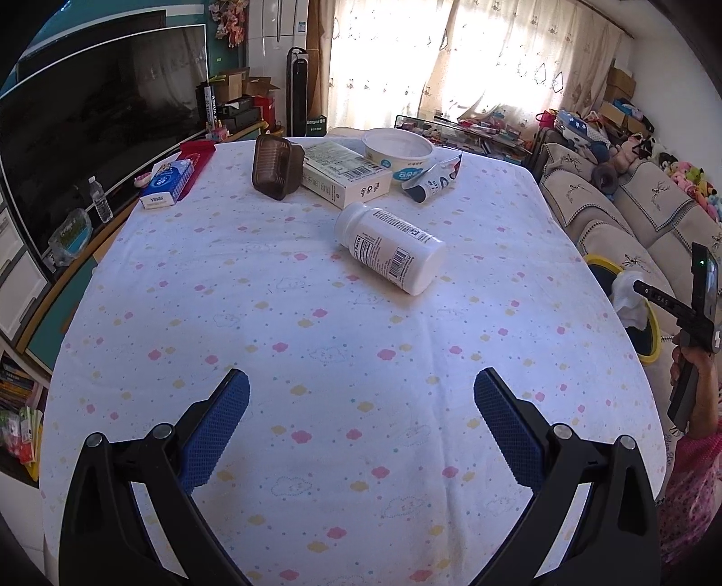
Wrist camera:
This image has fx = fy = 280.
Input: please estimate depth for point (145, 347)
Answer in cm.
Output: The depth is 16.0 centimetres.
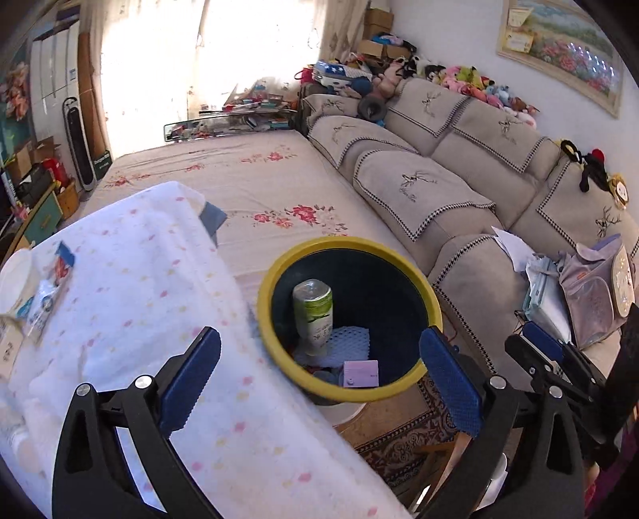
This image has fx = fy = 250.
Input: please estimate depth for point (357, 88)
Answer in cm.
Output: The depth is 168.6 centimetres.
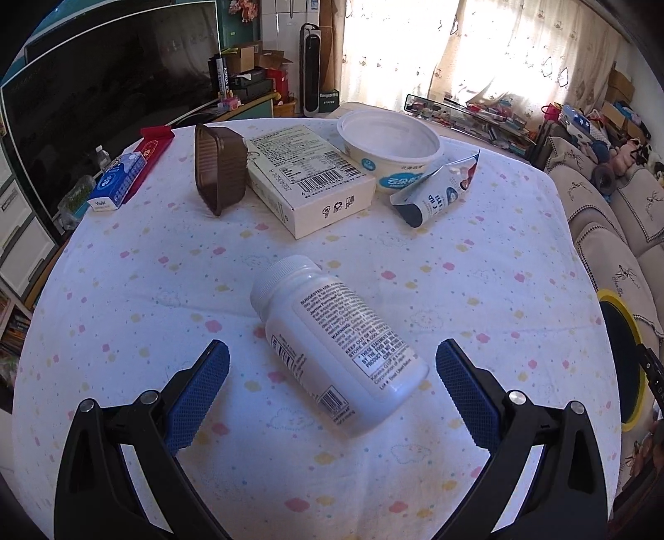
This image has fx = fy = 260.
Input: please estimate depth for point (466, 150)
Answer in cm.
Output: The depth is 25.2 centimetres.
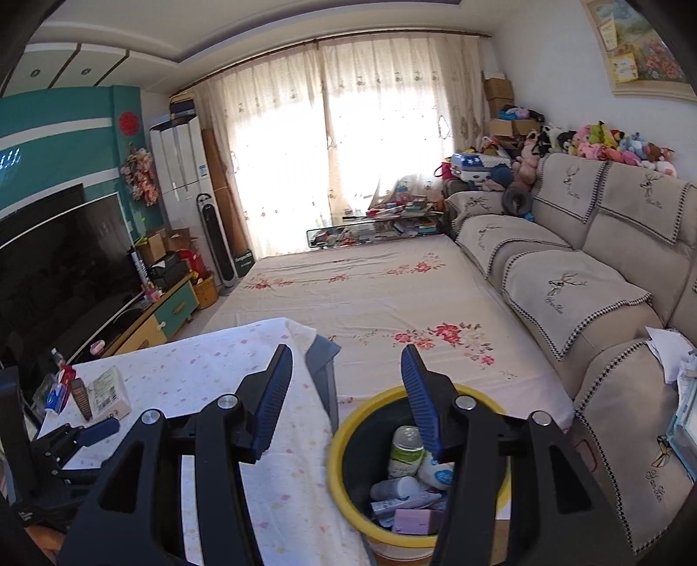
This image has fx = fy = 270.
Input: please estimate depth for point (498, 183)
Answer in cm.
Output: The depth is 173.0 centimetres.
